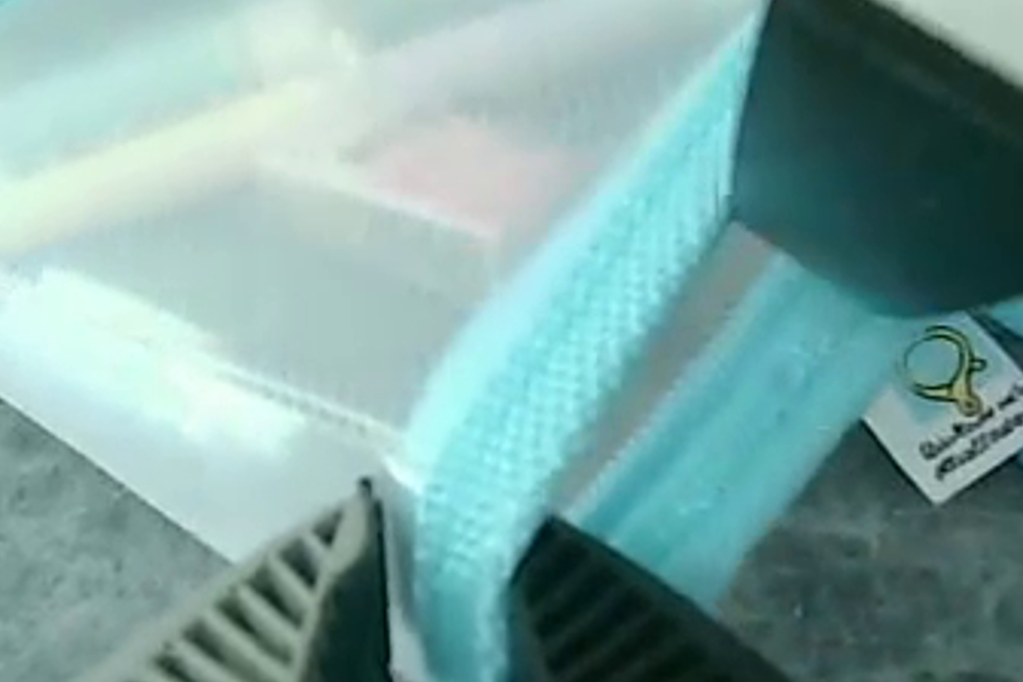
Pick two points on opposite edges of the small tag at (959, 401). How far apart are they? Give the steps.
Real size ≈ 2.6 cm
Edges: (892, 461), (1011, 356)
Apparent size = √((1011 − 892)² + (461 − 356)²) = 159 px
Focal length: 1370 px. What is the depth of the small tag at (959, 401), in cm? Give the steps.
Depth = focal length × real size / apparent size = 1370 × 2.6 / 159 = 22.4 cm
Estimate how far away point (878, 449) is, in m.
0.213
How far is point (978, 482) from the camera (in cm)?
20.6
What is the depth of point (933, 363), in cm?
21.4
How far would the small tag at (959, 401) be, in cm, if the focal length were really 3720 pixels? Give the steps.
Depth = focal length × real size / apparent size = 3720 × 2.6 / 159 = 60.8 cm
